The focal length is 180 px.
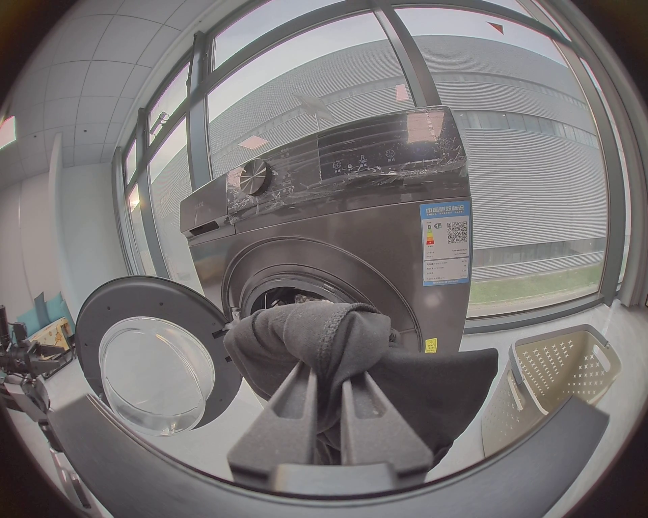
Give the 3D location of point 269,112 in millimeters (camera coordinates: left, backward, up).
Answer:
(347, -876, 918)

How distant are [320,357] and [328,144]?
0.244 m

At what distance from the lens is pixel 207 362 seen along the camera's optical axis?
337mm

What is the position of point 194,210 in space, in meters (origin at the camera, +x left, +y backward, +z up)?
(0.301, -0.339, 0.110)

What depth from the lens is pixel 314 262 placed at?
0.915 ft

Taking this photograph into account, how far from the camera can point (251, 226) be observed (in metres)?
0.291

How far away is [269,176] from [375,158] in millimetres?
155

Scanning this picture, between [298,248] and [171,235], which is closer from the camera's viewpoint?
[298,248]

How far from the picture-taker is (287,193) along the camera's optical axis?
24.2cm

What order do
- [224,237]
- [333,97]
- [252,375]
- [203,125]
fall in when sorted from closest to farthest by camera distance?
[252,375] < [224,237] < [333,97] < [203,125]

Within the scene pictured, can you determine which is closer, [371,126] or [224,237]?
[371,126]

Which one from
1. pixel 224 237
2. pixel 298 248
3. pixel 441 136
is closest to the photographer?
pixel 441 136

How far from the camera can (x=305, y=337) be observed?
0.229 feet

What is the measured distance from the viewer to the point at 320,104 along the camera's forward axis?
2.536ft

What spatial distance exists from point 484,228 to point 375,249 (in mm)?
804

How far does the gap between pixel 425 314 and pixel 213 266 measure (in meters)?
0.441

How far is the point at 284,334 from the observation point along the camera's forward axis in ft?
0.253

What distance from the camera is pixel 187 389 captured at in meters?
0.244

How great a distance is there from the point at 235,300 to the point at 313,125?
95.5cm

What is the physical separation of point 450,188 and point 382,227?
10.0 centimetres

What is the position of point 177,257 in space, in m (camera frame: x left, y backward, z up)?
(1.656, -1.610, 0.013)

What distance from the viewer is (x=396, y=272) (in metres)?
0.231

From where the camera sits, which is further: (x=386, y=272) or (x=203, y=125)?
(x=203, y=125)
